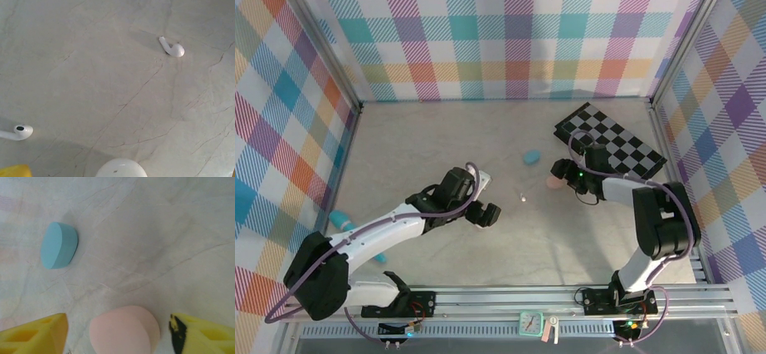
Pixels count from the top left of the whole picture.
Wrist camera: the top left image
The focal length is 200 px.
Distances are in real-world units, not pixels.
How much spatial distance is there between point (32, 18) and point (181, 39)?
6.70 inches

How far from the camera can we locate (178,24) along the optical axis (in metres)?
0.236

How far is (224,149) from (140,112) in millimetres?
95

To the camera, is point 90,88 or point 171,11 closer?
point 90,88

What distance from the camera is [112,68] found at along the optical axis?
21.6 cm

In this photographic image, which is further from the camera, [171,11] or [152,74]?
[171,11]

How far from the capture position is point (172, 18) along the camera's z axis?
0.238 meters

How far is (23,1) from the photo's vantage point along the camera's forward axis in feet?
0.773

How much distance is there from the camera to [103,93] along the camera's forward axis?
0.207m

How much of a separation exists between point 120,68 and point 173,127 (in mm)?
84

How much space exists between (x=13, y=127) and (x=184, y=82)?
0.589 ft

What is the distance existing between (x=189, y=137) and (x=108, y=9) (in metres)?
0.169

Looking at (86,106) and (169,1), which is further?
(169,1)

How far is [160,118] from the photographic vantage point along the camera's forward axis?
0.660ft

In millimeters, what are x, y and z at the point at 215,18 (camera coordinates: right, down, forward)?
(121, -86, 241)

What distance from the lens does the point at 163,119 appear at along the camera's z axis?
20.1 cm

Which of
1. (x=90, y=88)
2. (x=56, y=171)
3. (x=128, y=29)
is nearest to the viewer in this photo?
(x=56, y=171)

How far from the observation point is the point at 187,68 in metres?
0.219

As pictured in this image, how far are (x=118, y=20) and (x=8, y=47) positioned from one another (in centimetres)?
12.2

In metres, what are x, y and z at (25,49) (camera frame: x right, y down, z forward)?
(-0.097, -0.041, 0.218)

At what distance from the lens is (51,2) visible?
9.32 inches

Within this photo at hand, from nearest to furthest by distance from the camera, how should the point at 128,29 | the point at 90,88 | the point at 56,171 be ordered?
1. the point at 56,171
2. the point at 90,88
3. the point at 128,29

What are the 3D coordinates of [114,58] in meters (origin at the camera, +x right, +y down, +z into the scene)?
(-0.003, -0.032, 0.219)
